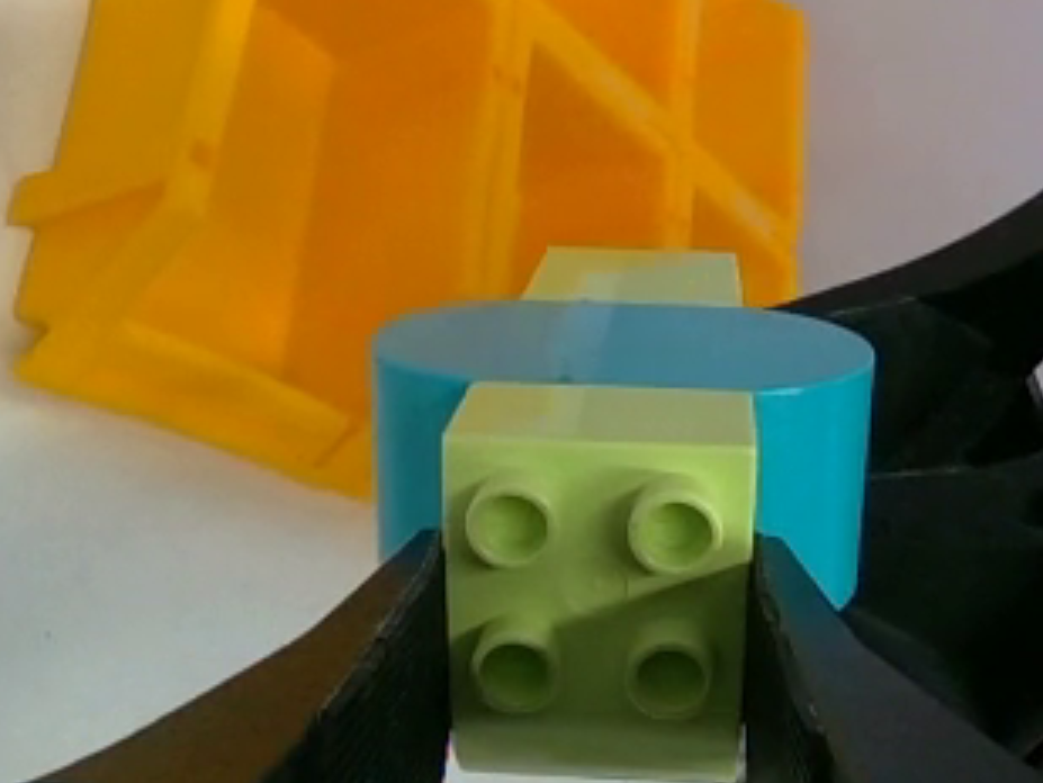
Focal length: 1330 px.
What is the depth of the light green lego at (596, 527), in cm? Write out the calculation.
Real span ≈ 4.1 cm
Edge pixels: (588, 773), (602, 388)
Span in pixels = √((602 − 588)² + (773 − 388)²) = 385 px
Distance = focal length × real span / span in pixels = 1330 × 4.1 / 385 = 14.2 cm
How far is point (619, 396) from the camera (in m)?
0.14
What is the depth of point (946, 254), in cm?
24.1
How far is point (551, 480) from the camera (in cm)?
12.9
